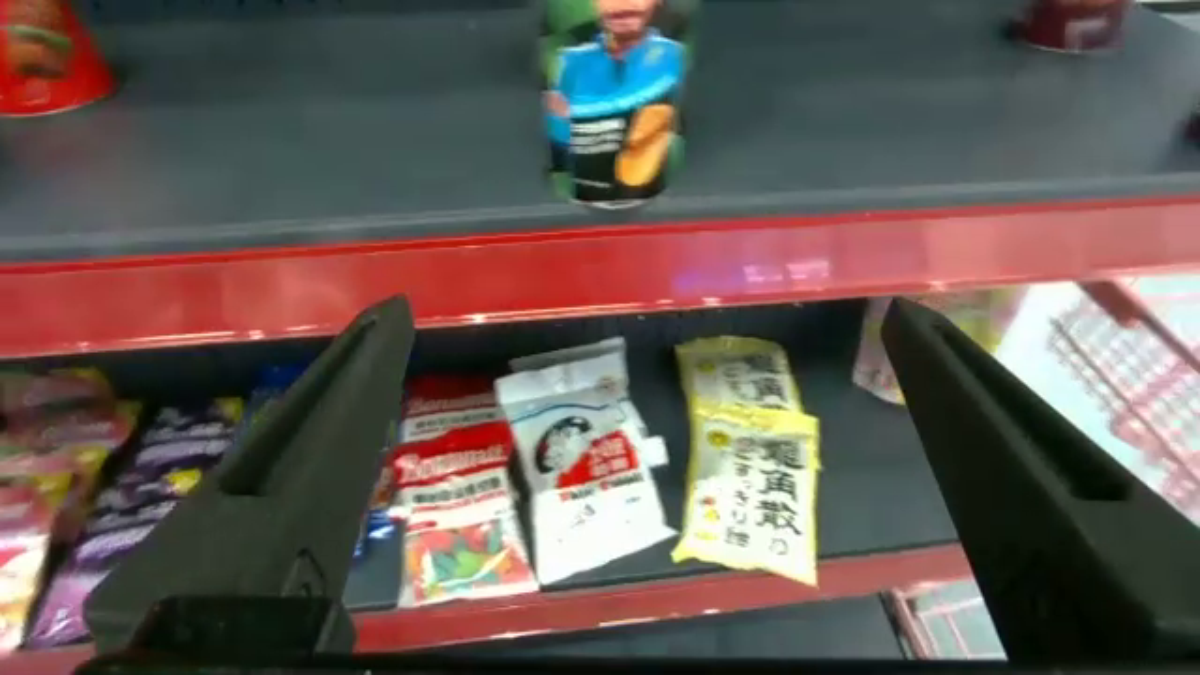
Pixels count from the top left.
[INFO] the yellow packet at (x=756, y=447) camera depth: 65 centimeters.
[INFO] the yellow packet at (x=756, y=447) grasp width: 12 centimeters.
